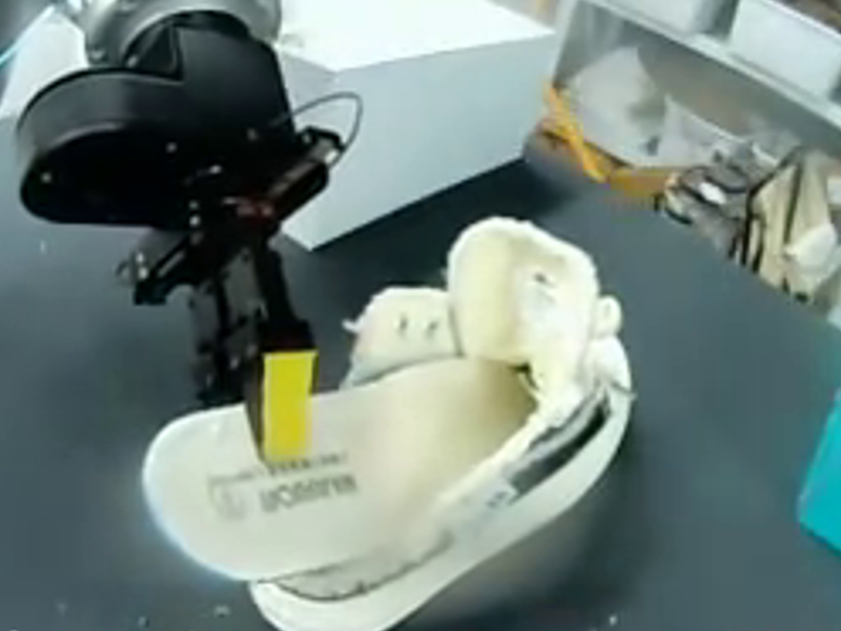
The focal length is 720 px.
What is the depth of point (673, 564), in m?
0.39
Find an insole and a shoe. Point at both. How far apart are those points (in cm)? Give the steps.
Insole: at (395, 439), depth ≈ 30.1 cm
Shoe: at (479, 415), depth ≈ 33.9 cm
Offset in the image plane ≈ 3.7 cm
Depth offset = 33.9 − 30.1 = 3.8 cm
Straight-line distance = √(offset in the image plane² + depth offset²) = √(3.7² + 3.8²) = 5.3 cm
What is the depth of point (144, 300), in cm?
30.4
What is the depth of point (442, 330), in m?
0.34
